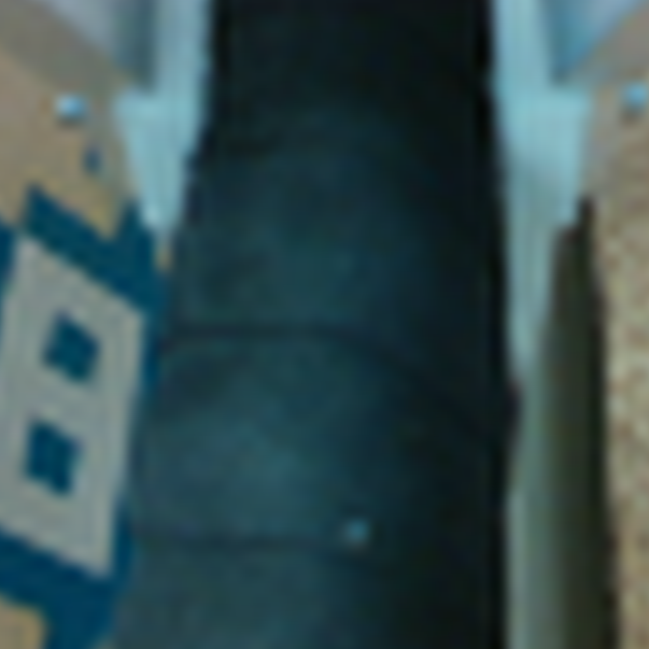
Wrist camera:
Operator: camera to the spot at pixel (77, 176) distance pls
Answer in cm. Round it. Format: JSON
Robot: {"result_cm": 20}
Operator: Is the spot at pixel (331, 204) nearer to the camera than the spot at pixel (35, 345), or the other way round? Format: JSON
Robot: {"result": "spot at pixel (331, 204)"}
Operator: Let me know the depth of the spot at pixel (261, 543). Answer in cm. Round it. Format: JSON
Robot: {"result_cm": 11}
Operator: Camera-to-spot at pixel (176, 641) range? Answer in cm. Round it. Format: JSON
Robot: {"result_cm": 11}
